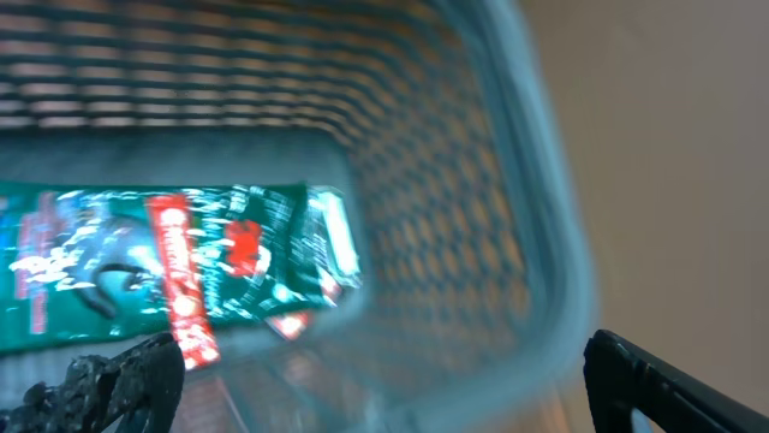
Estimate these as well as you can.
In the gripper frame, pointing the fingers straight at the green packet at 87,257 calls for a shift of 9.8 inches to the left and 3.9 inches down.
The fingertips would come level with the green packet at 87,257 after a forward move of 7.9 inches.
